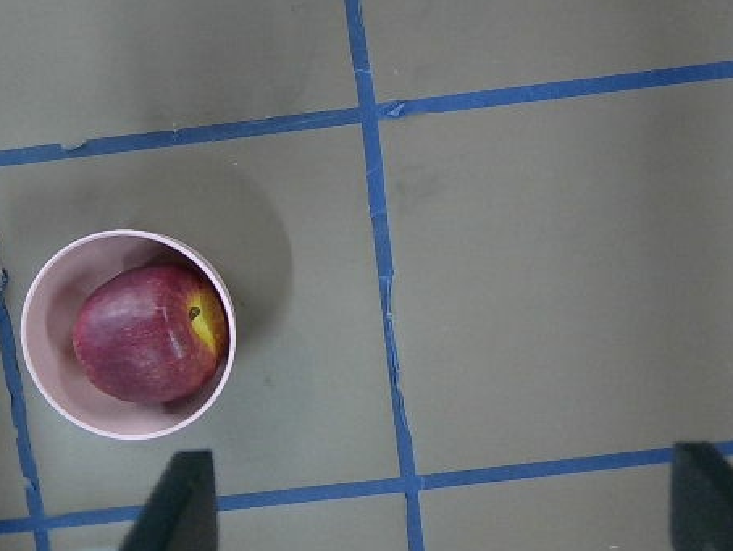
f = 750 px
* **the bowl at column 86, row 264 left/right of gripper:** left
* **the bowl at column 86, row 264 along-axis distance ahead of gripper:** 28.1 cm
